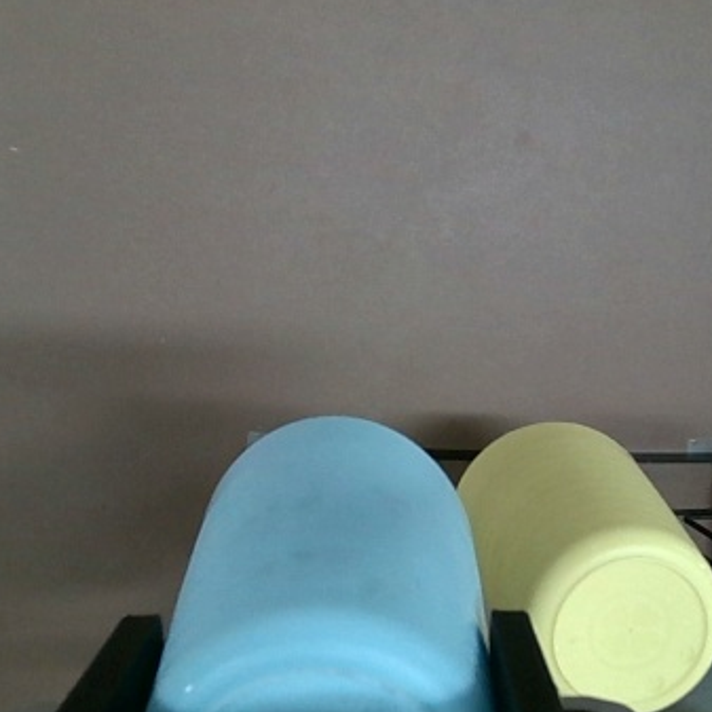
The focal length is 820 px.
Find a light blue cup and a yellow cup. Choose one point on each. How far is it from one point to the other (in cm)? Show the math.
Light blue cup: pixel (320, 607), depth: about 13.6 cm
Yellow cup: pixel (592, 573), depth: about 22.5 cm
Difference across the image: about 7.1 cm
Depth difference = 22.5 - 13.6 = 8.9 cm
Straight-line distance = sqrt(difference across the image^2 + depth difference^2) = sqrt(7.1^2 + 8.9^2) = 11.4 cm
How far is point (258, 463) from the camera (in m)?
0.20
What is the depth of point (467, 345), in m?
0.38
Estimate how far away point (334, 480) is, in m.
0.18
